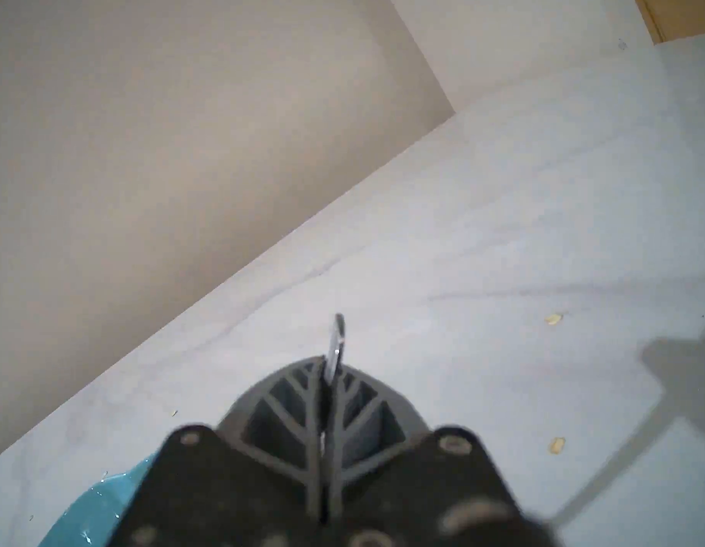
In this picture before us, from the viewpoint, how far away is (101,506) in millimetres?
205

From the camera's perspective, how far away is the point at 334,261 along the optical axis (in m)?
0.495

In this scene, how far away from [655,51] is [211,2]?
0.914 meters

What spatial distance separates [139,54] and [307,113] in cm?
42.6

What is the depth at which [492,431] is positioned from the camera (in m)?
0.162

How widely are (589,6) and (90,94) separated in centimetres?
105.6

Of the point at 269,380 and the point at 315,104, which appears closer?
the point at 269,380

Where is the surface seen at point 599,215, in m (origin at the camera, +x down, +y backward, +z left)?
(-0.038, -0.244, -0.168)

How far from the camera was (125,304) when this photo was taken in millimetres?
866

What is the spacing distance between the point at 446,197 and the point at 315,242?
0.835 feet

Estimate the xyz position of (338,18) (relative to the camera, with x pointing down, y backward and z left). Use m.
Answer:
(-0.662, -0.905, 0.032)

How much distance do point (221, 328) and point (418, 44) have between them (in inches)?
36.37

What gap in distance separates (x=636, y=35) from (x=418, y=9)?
1.752ft

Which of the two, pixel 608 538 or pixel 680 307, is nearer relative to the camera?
pixel 608 538

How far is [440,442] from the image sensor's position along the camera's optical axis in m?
0.078

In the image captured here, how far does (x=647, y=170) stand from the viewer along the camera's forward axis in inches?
9.86

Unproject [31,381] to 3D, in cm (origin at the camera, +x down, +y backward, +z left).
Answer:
(28.1, -81.3, 81.1)

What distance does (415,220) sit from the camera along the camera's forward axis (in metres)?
0.452

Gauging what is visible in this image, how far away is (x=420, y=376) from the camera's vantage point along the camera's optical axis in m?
0.219

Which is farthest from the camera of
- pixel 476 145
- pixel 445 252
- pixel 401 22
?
pixel 401 22

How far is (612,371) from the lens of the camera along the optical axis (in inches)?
5.94

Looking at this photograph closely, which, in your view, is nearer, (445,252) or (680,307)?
(680,307)

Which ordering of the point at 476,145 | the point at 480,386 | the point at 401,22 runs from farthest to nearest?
the point at 401,22 > the point at 476,145 > the point at 480,386
